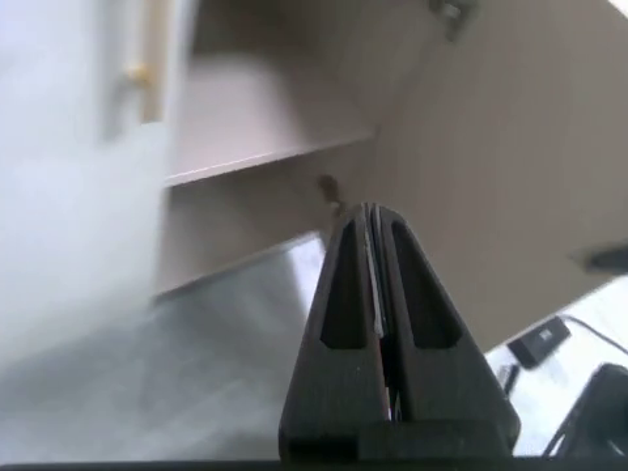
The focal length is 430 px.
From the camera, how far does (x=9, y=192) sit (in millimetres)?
376

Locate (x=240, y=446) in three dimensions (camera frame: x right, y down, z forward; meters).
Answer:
(-0.131, 0.375, 0.761)

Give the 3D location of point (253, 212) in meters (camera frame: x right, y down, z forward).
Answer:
(-0.125, -0.048, 0.900)

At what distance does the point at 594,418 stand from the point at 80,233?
24.18 inches

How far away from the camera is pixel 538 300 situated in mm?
624

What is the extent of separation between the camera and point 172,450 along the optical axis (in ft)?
2.375

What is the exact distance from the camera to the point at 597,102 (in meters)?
0.475

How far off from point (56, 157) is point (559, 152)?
0.554 metres

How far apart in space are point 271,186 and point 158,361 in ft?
1.382

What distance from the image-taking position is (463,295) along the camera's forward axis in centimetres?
72.4

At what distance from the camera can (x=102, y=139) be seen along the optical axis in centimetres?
39.1

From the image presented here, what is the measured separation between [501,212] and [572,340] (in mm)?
777

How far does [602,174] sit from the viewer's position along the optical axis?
500 mm

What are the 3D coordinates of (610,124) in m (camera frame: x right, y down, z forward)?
(0.345, -0.129, 0.475)

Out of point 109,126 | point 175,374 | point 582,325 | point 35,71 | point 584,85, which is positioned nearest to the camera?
point 35,71

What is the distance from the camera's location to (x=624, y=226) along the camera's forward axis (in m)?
0.498

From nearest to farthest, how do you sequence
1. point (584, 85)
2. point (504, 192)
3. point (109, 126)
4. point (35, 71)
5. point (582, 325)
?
1. point (35, 71)
2. point (109, 126)
3. point (584, 85)
4. point (504, 192)
5. point (582, 325)

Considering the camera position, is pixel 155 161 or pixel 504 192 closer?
pixel 155 161

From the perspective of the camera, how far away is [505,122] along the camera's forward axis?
1.830 ft

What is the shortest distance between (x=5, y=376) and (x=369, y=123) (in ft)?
2.370

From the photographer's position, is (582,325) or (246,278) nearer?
(246,278)

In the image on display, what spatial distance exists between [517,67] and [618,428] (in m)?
0.445

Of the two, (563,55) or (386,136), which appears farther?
(386,136)
